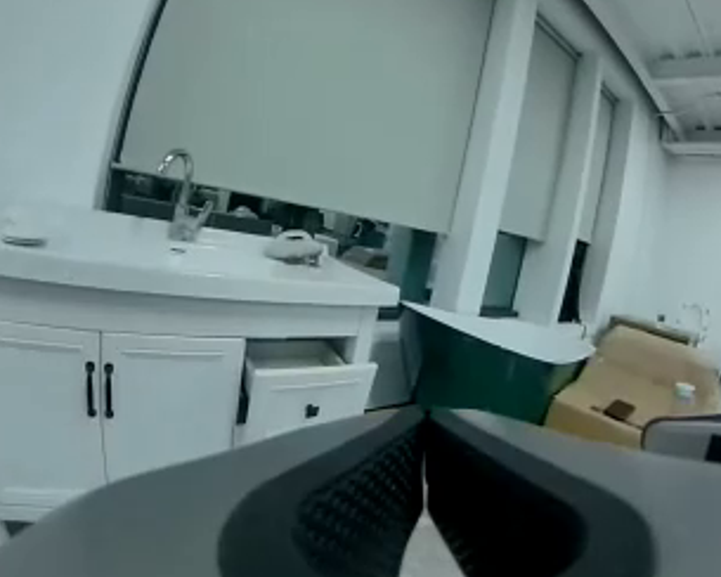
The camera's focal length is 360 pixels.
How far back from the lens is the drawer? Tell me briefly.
About 79 cm.

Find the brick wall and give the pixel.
This image doesn't seem to have a brick wall in it.

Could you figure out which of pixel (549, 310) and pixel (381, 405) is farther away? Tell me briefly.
Looks like pixel (549, 310).

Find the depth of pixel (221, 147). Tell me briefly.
Depth: 126 cm.

